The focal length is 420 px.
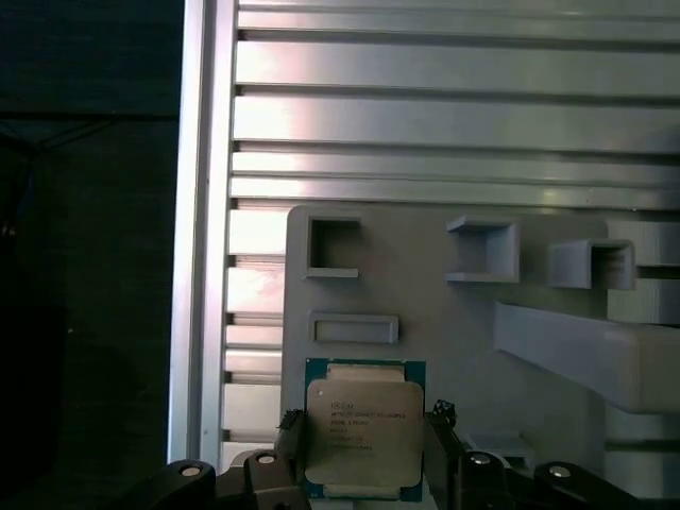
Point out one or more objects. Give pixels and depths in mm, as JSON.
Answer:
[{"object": "grey plastic tray", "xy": [478, 350], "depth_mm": 280}, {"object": "small flat silver square cpu", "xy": [360, 434], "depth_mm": 153}]

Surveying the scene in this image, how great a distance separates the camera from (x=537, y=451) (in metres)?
0.28

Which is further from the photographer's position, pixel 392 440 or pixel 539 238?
pixel 539 238

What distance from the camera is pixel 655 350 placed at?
142mm

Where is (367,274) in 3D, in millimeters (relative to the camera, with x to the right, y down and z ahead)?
(19, 9, 282)

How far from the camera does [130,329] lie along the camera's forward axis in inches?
44.26

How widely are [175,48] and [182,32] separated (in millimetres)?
48

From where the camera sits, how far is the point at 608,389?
151mm

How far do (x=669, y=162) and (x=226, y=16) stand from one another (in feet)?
1.07

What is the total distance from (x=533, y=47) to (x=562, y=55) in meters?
0.02

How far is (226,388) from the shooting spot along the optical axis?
0.941 feet

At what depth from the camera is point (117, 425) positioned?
1.11m

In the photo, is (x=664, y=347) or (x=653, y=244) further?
(x=653, y=244)

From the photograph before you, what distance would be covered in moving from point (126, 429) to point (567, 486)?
1251 mm

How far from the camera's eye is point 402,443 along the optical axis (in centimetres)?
15.2

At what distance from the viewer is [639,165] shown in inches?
11.43

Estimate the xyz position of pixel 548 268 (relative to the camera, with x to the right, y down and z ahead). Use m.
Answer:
(0.141, 0.005, 0.281)

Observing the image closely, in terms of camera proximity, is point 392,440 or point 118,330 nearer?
point 392,440
